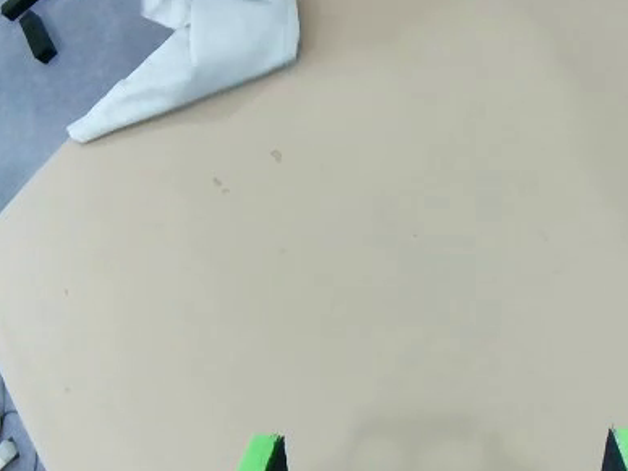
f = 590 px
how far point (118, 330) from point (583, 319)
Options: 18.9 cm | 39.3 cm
39.3 cm

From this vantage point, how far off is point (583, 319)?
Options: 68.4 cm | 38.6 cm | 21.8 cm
38.6 cm

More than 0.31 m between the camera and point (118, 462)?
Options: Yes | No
Yes

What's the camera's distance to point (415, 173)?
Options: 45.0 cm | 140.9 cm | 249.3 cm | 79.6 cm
45.0 cm

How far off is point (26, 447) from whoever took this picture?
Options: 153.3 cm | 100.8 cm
153.3 cm

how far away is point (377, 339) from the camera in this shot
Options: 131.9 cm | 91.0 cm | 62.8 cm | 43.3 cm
43.3 cm

